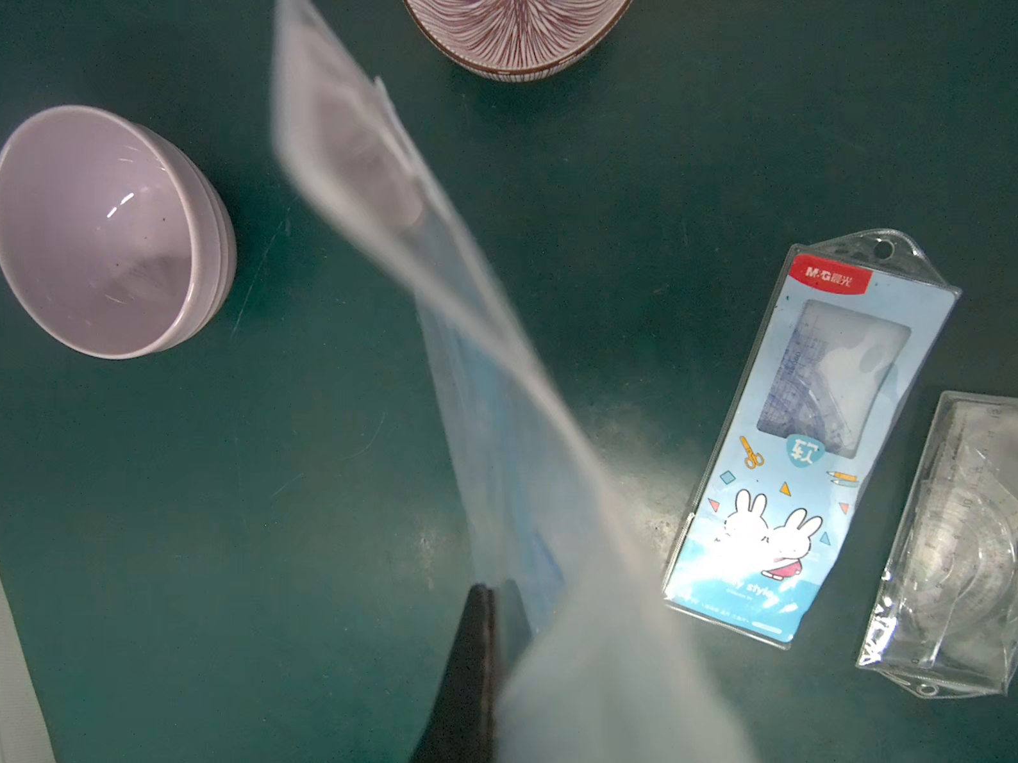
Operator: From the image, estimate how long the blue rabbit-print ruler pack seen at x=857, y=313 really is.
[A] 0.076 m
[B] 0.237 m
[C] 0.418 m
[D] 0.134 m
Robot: B
